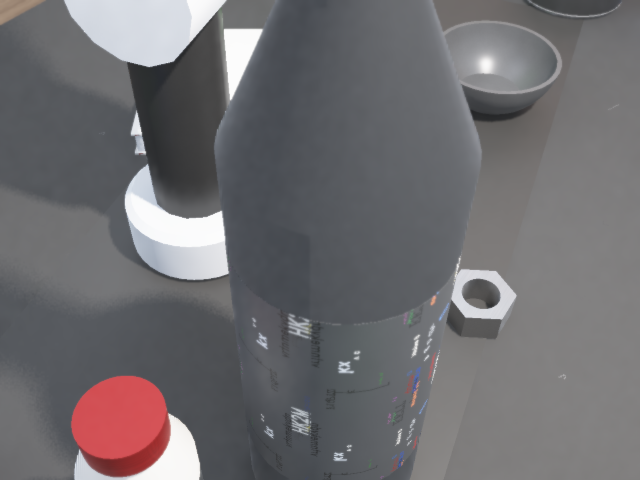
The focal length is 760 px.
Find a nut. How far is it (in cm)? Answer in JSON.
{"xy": [483, 291], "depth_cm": 40.9}
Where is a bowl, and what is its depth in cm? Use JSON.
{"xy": [502, 65], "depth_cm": 54.9}
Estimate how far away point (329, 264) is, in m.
0.199
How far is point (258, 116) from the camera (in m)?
0.190
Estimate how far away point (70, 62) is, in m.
0.562
